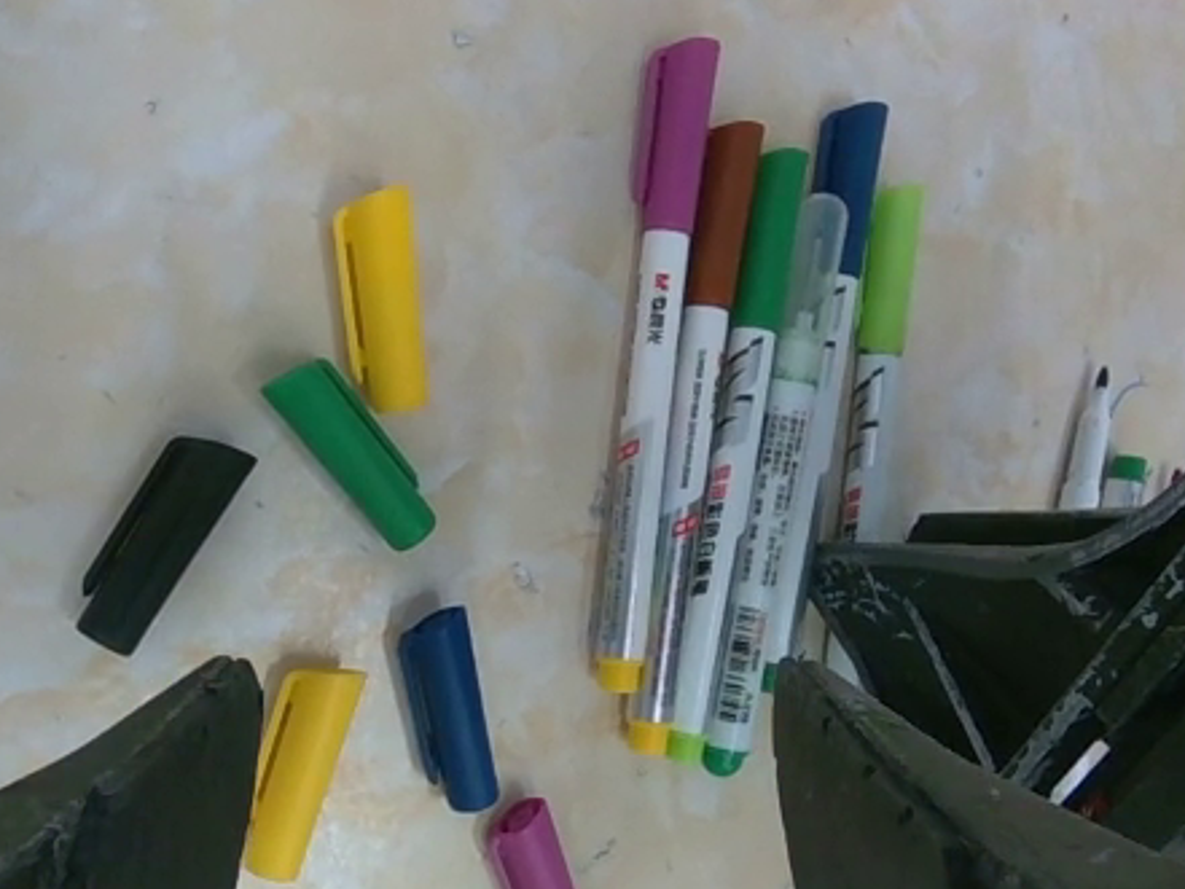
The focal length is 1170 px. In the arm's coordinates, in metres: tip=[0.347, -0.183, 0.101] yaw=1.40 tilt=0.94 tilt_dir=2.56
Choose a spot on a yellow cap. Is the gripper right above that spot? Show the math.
Yellow cap: pixel (315, 702)
Where the gripper would land: (297, 622)
Error right in the picture ≈ 0.001 m
Error up in the picture ≈ -0.015 m
Picture right, in the arm's axes = (cos(yaw), sin(yaw)) = (cos(1.40), sin(1.40)) = (0.170, 0.985)
Picture up, in the arm's axes = (-sin(yaw), cos(yaw)) = (-0.985, 0.170)
Move = error right × picture right + error up × picture up = 0.001 × (0.170, 0.985) + (-0.015) × (-0.985, 0.170) = (0.015, -0.002) m
Goal = tip + move = (0.347, -0.183) + (0.015, -0.002) = (0.362, -0.185) m
Length of the move = √(0.015² + (-0.002)²) = 0.015 m
Lined up (within 0.02 m)? 0.015 < 0.02, so yes
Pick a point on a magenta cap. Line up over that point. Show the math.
Magenta cap: pixel (681, 71)
Where the gripper would land: (297, 622)
Error right in the picture ≈ 0.080 m
Error up in the picture ≈ 0.115 m
Picture right, in the arm's axes = (cos(yaw), sin(yaw)) = (cos(1.40), sin(1.40)) = (0.170, 0.985)
Picture up, in the arm's axes = (-sin(yaw), cos(yaw)) = (-0.985, 0.170)
Move = error right × picture right + error up × picture up = 0.080 × (0.170, 0.985) + 0.115 × (-0.985, 0.170) = (-0.100, 0.098) m
Goal = tip + move = (0.347, -0.183) + (-0.100, 0.098) = (0.247, -0.085) m
Length of the move = √((-0.100)² + 0.098²) = 0.140 m
Lined up before moving (within 0.02 m)? 0.140 ≥ 0.02, so no
